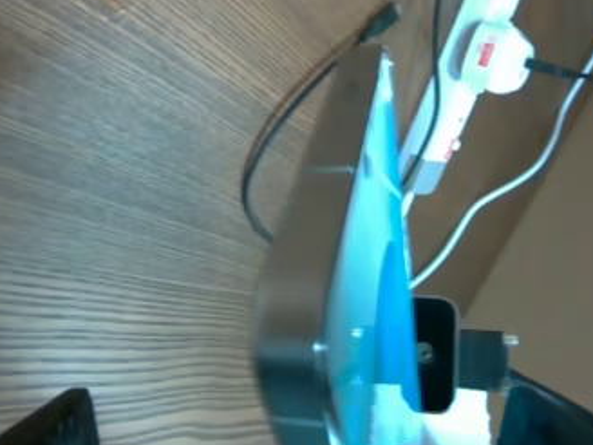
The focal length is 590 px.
Operator: depth check: the point at (x=44, y=302) beyond the point at (x=149, y=344)?
a) Yes b) No
Robot: b)
Operator: How far off is the point at (x=467, y=416) from whoever took this picture?
a) 5.2 in b) 8.3 in
Robot: b)
Operator: Let me know the depth of the point at (x=546, y=75).
a) 4.7 in b) 26.5 in c) 8.4 in d) 14.9 in
Robot: b)
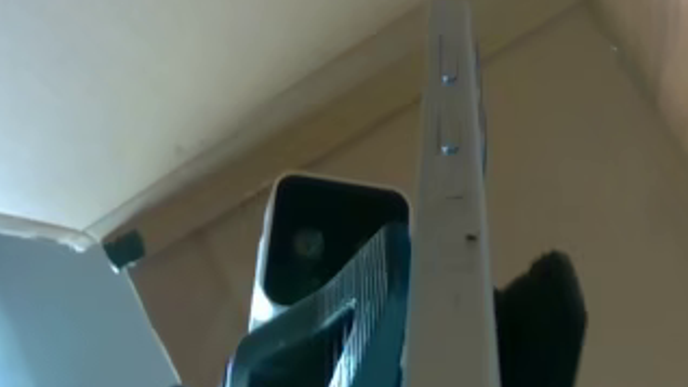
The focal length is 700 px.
Operator: depth check: the point at (x=516, y=124) beyond the point at (x=48, y=308)?
a) No b) Yes
Robot: a)
Operator: How far off is the point at (x=163, y=87) from whoever took this picture?
a) 20.3 in b) 12.1 in c) 34.0 in
Robot: c)
Operator: Let me know the depth of the point at (x=632, y=344).
a) 66.7 in b) 31.2 in
Robot: b)
